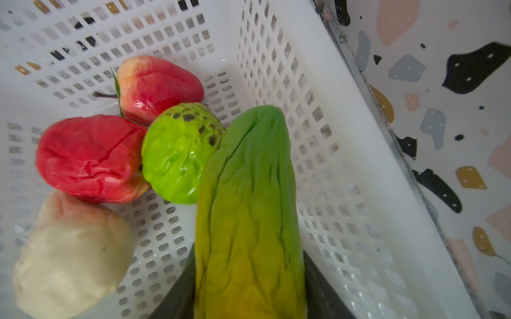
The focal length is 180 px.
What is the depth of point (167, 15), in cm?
15.6
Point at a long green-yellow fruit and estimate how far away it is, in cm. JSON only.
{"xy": [249, 179], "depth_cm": 7.2}
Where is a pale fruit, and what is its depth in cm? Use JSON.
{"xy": [69, 256], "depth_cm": 11.3}
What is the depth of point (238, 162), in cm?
7.5
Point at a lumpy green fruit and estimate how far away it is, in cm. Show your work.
Position in the image: (174, 154)
Edges: (160, 195), (198, 102)
Apparent size = √((198 - 160)² + (195 - 102)²) = 100 px
Actual size ≈ 6.8 cm
Distance from the camera = focal length · actual size / apparent size = 180 · 6.8 / 100 = 12.2 cm
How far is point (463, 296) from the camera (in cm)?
6.8
